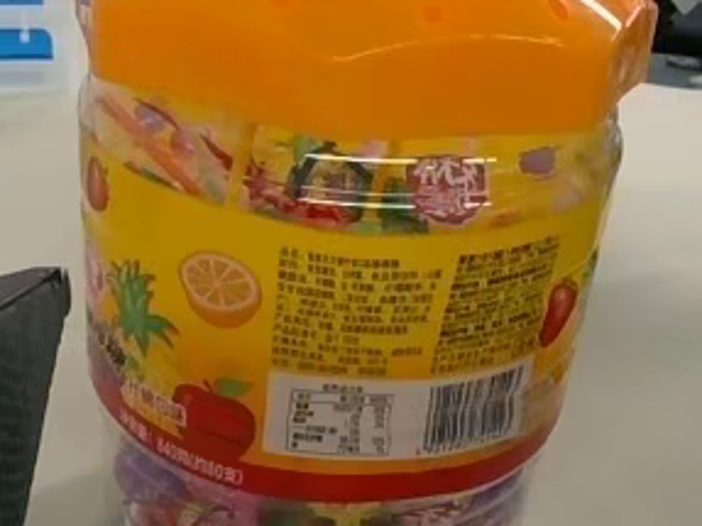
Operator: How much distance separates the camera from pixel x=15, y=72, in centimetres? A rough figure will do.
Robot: roughly 61 centimetres
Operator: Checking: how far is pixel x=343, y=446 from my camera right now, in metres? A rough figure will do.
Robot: roughly 0.19 metres
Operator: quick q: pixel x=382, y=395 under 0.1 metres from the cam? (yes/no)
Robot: no
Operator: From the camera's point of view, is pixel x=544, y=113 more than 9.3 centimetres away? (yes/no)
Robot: yes
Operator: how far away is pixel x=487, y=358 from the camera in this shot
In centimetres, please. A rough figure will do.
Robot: roughly 19 centimetres
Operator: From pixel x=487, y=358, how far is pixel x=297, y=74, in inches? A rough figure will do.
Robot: roughly 3 inches
